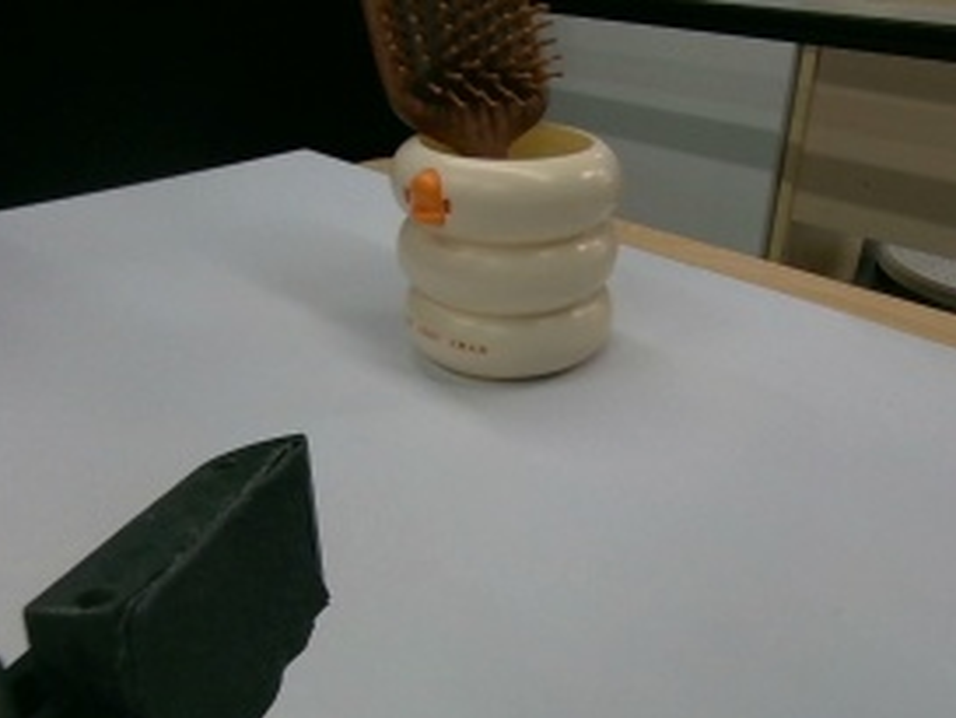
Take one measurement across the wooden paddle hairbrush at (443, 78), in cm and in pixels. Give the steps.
True size ~ 7.4 cm
Edge pixels: (383, 78), (548, 78)
Apparent size = 548 - 383 = 165 px
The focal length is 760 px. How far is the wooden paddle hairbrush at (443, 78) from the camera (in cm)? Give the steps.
Distance = focal length * true size / apparent size = 760 * 7.4 / 165 = 34.1 cm
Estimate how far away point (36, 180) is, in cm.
83.4
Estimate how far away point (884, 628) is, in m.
0.24
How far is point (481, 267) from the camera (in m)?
0.32
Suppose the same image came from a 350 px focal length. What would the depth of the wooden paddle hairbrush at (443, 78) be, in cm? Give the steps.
Distance = focal length * true size / apparent size = 350 * 7.4 / 165 = 15.7 cm
